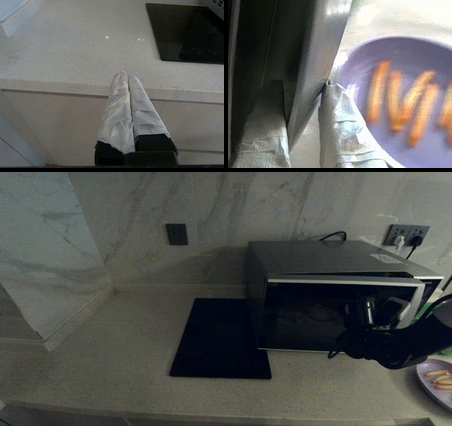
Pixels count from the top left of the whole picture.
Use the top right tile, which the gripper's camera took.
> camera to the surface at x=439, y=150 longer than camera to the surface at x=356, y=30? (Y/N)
N
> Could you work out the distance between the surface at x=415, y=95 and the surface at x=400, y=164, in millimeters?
88 millimeters
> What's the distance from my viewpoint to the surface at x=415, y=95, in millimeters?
362 millimeters
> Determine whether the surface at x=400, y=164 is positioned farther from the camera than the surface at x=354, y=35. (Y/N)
N
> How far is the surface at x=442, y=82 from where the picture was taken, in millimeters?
382 millimeters
